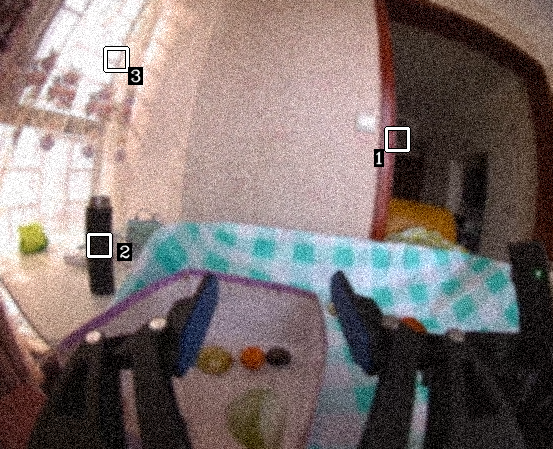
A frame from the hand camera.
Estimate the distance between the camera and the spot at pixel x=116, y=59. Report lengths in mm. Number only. 730
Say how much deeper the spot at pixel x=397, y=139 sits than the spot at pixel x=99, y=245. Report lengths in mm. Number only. 3888
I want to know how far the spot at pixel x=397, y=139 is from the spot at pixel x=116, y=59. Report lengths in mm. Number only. 4974
